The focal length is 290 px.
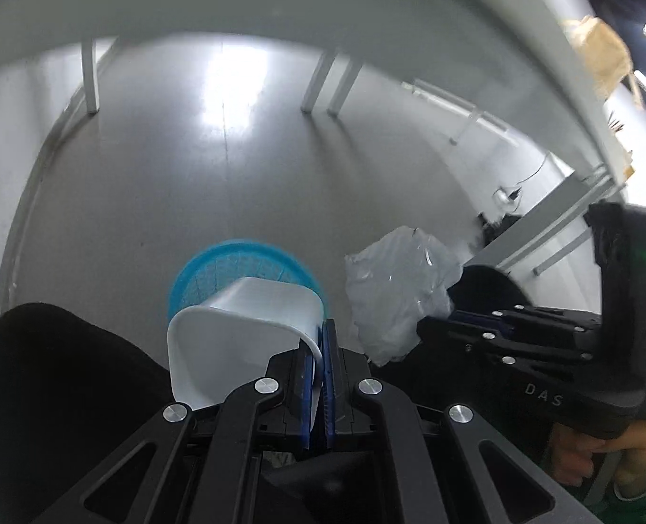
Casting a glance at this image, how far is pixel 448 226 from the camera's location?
1.181m

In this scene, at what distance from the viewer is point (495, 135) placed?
2.516m

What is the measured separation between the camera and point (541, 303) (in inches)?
48.78

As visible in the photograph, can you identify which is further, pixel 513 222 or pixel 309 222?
pixel 513 222

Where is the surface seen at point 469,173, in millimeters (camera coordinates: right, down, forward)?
(908, -548, 1588)

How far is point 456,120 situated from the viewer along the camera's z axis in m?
2.128

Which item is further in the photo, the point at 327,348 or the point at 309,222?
the point at 309,222

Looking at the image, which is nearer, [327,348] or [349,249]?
[327,348]

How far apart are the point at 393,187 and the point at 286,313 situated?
1.141 metres

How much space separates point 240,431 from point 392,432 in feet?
0.129

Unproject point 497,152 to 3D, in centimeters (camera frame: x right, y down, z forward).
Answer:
(159.0, -99.1, 217.1)

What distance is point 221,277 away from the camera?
53.0 cm

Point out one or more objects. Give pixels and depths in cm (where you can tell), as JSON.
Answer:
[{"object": "white plastic cup", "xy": [242, 340]}, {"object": "black chair seat", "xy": [62, 402]}, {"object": "grey floor", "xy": [218, 161], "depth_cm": 89.1}, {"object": "crumpled clear plastic bag", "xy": [398, 298]}, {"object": "blue mesh wastebasket", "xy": [237, 265]}]

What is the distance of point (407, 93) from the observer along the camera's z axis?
78.83 inches

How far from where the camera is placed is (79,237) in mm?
579

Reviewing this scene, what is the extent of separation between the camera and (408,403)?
7.7 centimetres

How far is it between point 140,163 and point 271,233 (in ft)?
1.640

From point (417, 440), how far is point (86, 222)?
0.880 metres
